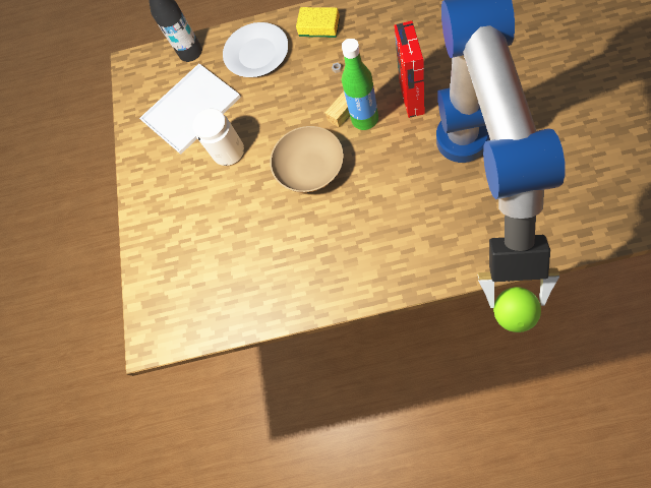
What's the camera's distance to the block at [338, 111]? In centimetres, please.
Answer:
~116.0 cm
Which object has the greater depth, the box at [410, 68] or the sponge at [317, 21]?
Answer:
the sponge
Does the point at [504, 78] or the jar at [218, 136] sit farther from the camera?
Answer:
the jar at [218, 136]
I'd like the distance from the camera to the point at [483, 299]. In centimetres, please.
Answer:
~192.6 cm
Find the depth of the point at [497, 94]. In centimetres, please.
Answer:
~73.3 cm
